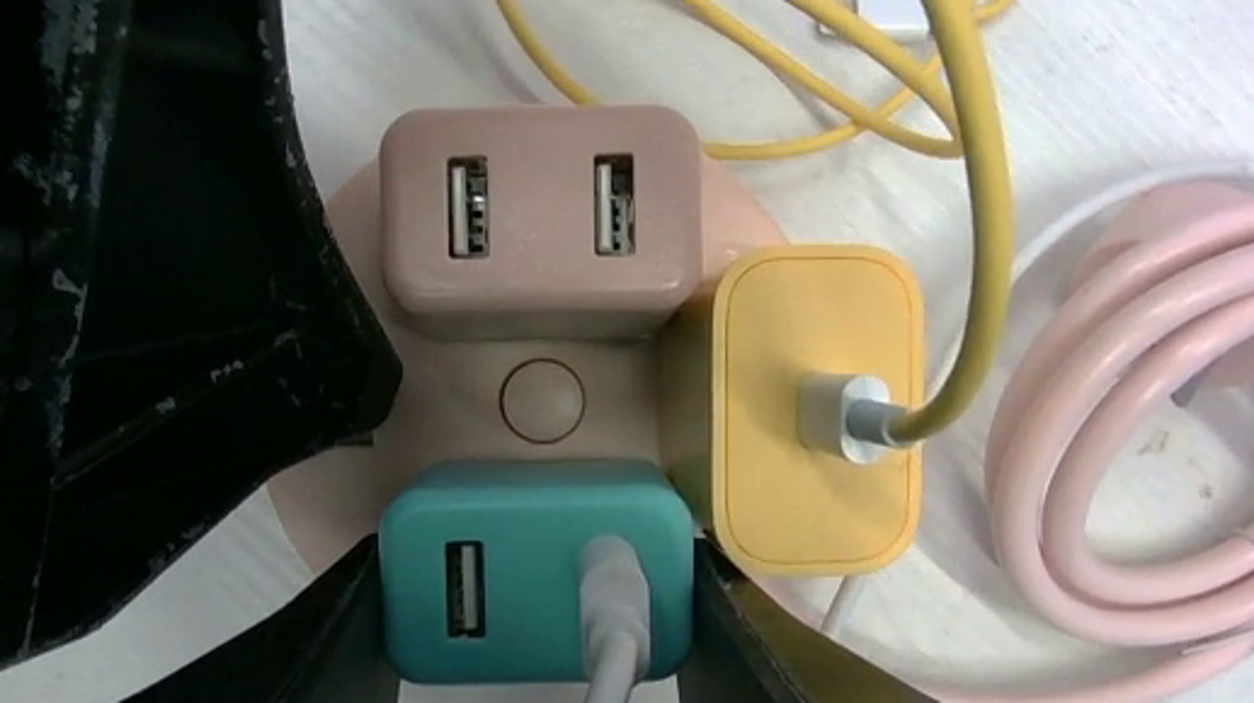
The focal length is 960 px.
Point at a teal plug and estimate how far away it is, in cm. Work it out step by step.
Location: (483, 541)
Edge pixels: (382, 575), (693, 568)
Apparent size = sqrt((693 - 382)^2 + (575 - 568)^2) = 311 px
Physical size: about 4.0 cm
Distance = focal length * physical size / apparent size = 960 * 4.0 / 311 = 12.3 cm
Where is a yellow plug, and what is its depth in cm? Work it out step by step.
Location: (801, 316)
Edge pixels: (791, 246), (791, 575)
Apparent size = 575 - 246 = 329 px
Physical size: about 4.4 cm
Distance = focal length * physical size / apparent size = 960 * 4.4 / 329 = 12.8 cm
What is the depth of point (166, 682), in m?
0.090
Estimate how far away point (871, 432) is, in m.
0.113
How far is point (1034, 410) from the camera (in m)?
0.181
